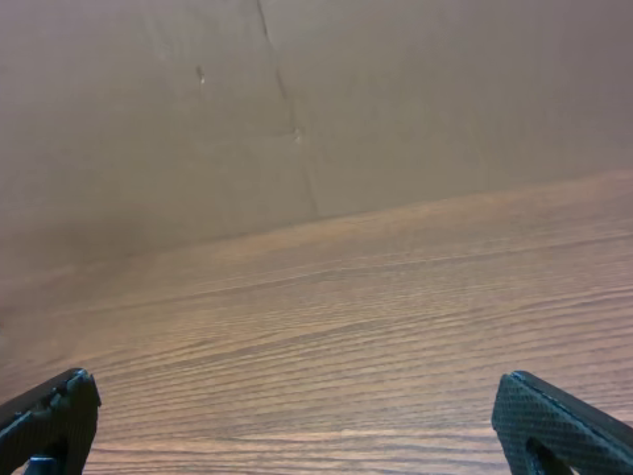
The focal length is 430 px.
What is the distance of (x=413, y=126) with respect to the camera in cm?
56.8

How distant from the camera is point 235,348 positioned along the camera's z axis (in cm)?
41.8

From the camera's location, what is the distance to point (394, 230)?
56.3 centimetres

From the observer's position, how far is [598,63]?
1.691 feet

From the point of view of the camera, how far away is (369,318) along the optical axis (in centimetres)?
41.3

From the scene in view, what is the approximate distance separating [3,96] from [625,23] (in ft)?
2.63

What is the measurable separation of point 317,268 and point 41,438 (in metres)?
0.45

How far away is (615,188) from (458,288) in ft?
0.88

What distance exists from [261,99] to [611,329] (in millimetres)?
454

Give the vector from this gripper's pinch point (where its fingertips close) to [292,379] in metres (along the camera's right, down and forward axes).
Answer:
(-0.016, 0.087, 0.271)

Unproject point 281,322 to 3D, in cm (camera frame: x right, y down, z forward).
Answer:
(-3.7, 8.8, 44.1)

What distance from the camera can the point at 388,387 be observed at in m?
0.33

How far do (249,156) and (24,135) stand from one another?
13.53 inches

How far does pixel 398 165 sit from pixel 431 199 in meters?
0.07

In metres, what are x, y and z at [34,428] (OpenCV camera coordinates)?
(-0.049, 0.033, 0.071)

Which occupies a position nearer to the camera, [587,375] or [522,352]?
[587,375]

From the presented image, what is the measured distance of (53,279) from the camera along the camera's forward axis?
2.278 ft

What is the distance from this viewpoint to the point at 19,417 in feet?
0.22

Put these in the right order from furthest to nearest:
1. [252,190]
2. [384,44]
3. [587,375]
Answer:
[252,190]
[384,44]
[587,375]

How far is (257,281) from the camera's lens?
0.53 metres

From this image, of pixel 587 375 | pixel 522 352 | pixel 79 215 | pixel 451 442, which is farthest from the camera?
pixel 79 215

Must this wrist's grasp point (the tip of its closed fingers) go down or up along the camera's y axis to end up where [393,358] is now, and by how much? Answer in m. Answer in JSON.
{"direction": "down", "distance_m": 0.066}

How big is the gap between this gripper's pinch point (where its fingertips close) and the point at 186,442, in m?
0.28

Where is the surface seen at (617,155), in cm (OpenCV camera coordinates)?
(38.7, -10.6, 56.4)

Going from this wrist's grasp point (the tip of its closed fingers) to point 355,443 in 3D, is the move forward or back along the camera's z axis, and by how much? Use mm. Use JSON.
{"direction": "forward", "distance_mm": 202}

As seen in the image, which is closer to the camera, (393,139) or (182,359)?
(182,359)

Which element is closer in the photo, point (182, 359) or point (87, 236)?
point (182, 359)
